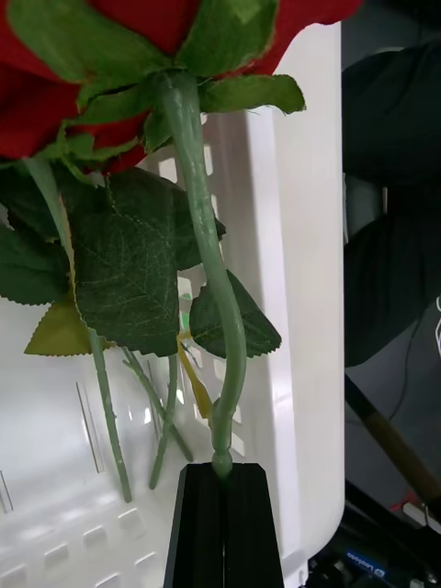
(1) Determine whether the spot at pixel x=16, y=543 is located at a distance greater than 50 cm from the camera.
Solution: no
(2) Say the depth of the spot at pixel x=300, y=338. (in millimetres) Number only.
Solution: 349
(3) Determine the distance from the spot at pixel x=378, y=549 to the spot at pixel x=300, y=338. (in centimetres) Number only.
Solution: 44.6
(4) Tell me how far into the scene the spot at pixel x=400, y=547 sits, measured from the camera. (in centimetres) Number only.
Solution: 55.1
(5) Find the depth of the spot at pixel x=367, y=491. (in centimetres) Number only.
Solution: 174.3
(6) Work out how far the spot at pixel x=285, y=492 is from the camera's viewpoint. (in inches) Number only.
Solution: 8.2
